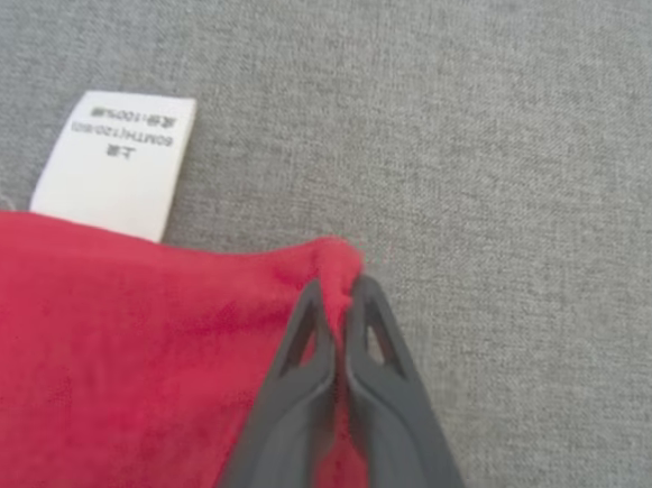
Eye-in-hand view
Provide the 3D position vector of the white care tag in the camera's frame, axes x right, y down, z forward, in mm.

(-55, -24, 121)

